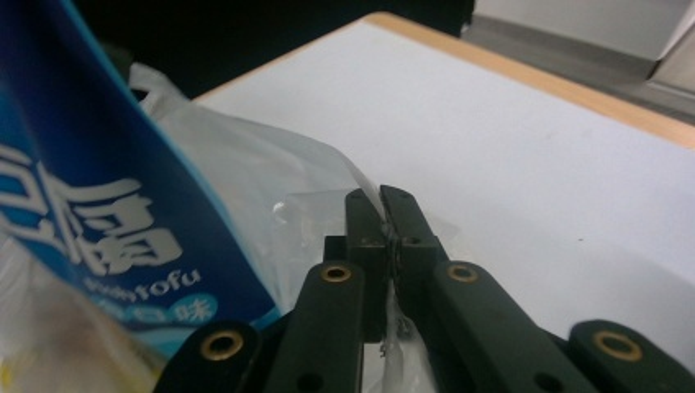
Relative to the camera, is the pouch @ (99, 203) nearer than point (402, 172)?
yes

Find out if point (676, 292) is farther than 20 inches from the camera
no

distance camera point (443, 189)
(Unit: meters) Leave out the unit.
0.271

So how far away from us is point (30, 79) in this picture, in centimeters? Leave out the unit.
6.7

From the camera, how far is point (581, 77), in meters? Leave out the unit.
1.375

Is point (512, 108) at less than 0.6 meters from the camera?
yes

